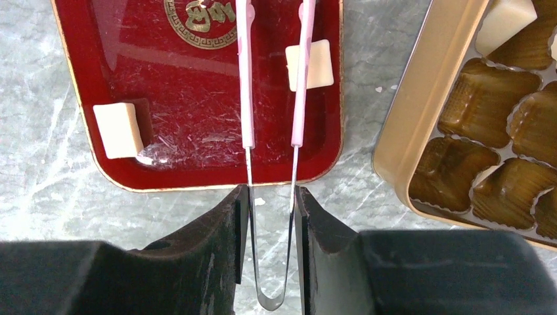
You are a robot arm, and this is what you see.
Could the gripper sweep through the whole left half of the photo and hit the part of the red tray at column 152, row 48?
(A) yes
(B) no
A
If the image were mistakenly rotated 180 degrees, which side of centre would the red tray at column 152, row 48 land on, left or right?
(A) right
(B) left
A
